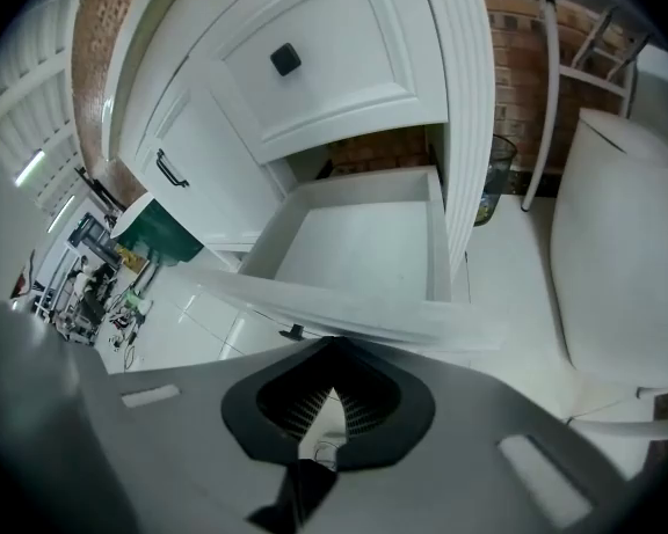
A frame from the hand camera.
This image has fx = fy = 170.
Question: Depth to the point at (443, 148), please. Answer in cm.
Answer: 20.5

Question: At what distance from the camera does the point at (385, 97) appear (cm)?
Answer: 14.9

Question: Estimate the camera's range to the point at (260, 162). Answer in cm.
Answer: 27.7

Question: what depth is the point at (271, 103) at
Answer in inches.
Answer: 7.2

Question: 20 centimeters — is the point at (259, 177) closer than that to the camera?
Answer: No

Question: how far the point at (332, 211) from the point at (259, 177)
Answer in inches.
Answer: 6.4

